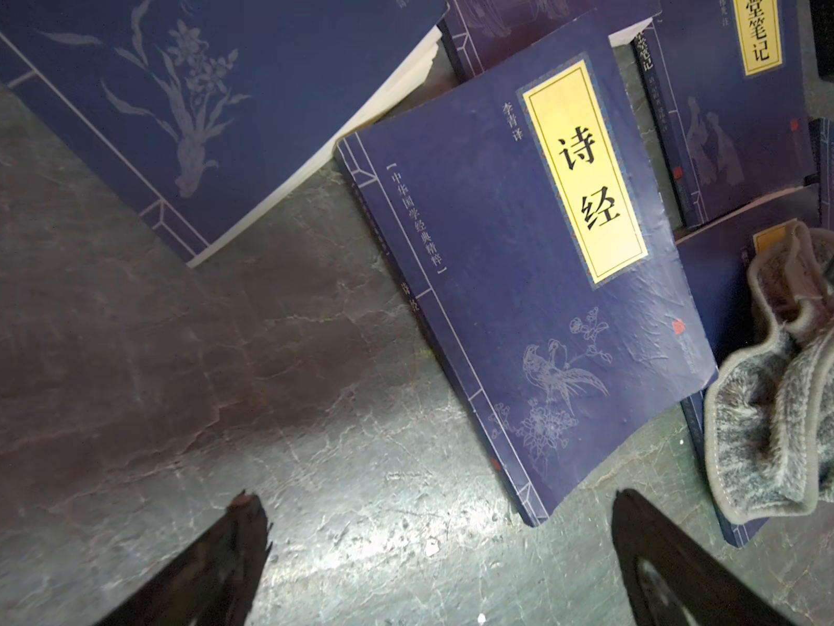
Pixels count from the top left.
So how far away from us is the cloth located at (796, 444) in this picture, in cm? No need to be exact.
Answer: Around 19 cm
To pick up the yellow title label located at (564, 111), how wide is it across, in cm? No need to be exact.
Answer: Around 3 cm
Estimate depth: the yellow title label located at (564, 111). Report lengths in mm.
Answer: Around 166 mm
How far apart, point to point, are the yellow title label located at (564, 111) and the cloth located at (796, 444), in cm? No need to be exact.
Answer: Around 21 cm
